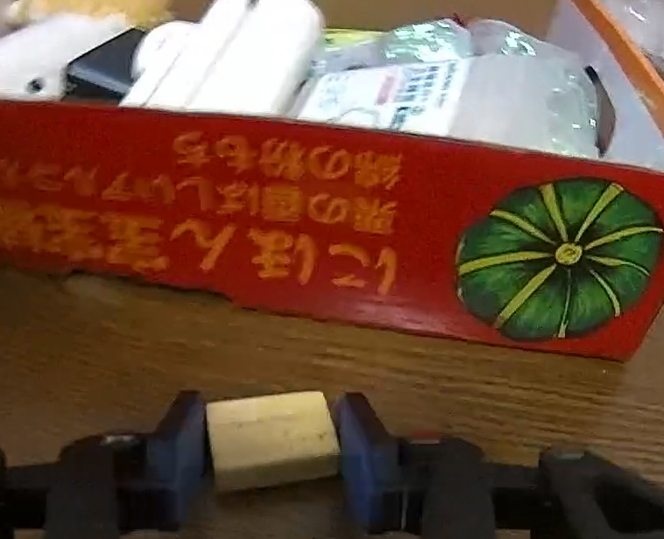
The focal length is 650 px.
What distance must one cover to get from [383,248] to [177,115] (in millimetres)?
65

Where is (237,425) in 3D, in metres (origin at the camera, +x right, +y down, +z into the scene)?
(-0.023, 0.038, 0.156)

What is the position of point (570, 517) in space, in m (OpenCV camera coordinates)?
(0.030, 0.031, 0.074)

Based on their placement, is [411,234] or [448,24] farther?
[448,24]

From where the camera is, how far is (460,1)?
0.338m

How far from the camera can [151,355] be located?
18.7 centimetres

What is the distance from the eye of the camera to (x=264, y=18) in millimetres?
220

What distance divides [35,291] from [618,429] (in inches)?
7.50

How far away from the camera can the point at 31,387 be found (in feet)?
0.567

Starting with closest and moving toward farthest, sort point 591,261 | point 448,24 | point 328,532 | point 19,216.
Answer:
point 328,532 → point 591,261 → point 19,216 → point 448,24

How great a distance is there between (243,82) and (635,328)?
0.484 ft

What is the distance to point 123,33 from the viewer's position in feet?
0.897

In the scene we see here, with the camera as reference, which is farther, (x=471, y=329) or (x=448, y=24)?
(x=448, y=24)

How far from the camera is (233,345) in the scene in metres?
0.193

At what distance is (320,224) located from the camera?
17.5cm

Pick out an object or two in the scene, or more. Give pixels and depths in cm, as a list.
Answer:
- box [184, 221]: 18.1 cm
- small cream-yellow block [271, 440]: 15.3 cm

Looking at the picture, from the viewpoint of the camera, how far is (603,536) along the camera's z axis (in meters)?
0.069

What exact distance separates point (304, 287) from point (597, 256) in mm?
85
